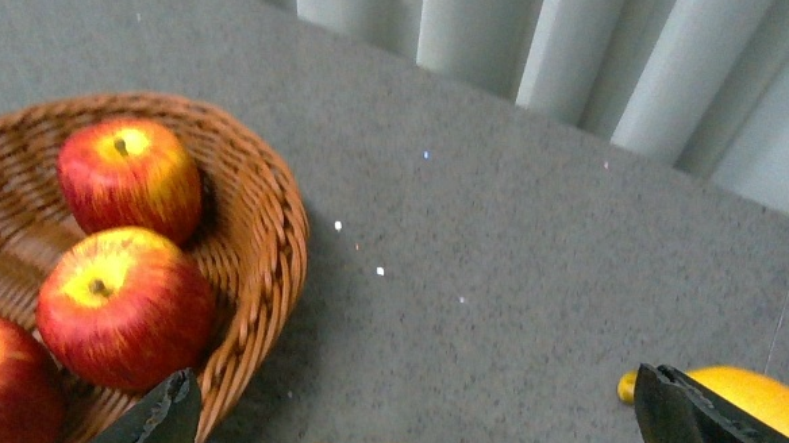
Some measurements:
10 cm forward along the gripper axis — would that still leave it short of the basket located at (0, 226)?
1: No
2: Yes
=> 2
If the hand keeps moving straight where it points, how far until the fingertips are level with the cropped apple located at (127, 173)?
1: 17.5 cm
2: 9.0 cm
=> 1
Left/right offset of the basket with respect to the end effector?
1: right by 21.9 cm
2: left by 21.9 cm
=> 2
